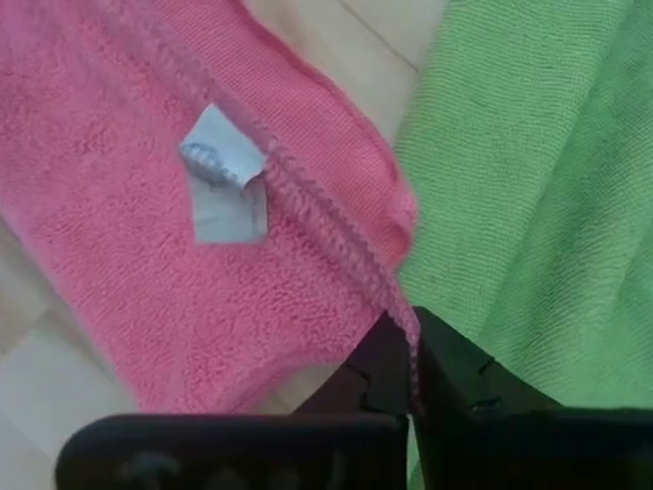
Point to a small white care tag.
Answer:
(223, 173)

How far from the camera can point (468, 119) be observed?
18.3cm

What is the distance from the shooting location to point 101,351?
0.180 metres

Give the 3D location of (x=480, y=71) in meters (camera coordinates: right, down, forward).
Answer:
(0.066, -0.074, 0.185)

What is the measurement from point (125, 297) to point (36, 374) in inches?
2.27

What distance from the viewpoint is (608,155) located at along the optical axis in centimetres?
17.3

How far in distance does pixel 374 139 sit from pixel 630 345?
130 millimetres

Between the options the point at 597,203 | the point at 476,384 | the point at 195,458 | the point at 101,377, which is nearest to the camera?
the point at 195,458

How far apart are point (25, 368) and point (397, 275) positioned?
0.529 ft

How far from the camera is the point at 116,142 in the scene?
0.183m

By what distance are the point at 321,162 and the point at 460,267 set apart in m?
0.070

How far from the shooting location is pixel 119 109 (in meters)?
0.183

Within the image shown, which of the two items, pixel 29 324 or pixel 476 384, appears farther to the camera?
pixel 29 324

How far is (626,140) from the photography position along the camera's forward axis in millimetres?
171

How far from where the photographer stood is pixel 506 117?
182mm

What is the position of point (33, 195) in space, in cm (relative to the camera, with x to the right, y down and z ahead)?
(-11.9, -2.0, 18.8)

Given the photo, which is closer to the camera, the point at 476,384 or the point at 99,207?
the point at 476,384

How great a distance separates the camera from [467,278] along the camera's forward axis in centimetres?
17.1
